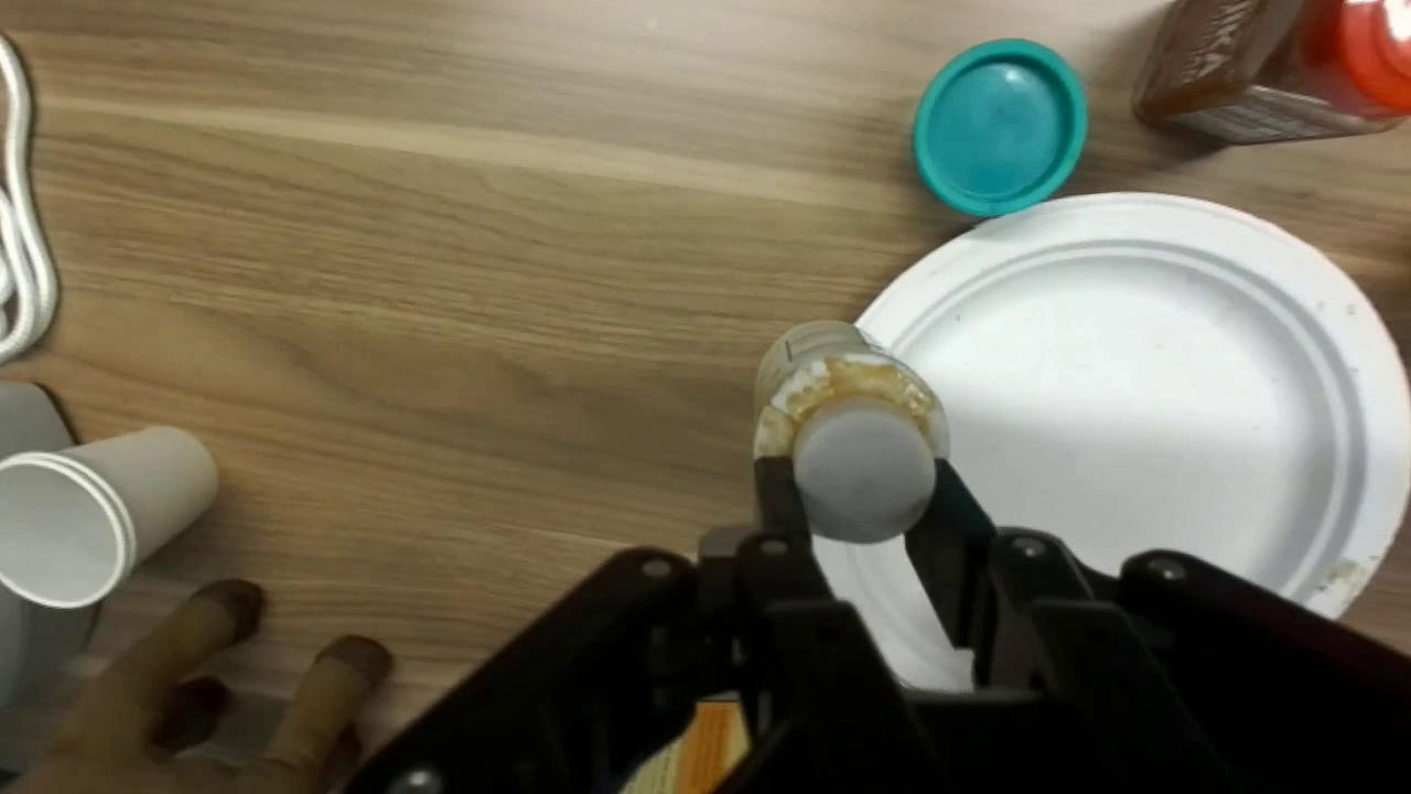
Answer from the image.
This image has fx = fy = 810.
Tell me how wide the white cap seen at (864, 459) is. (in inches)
1.1

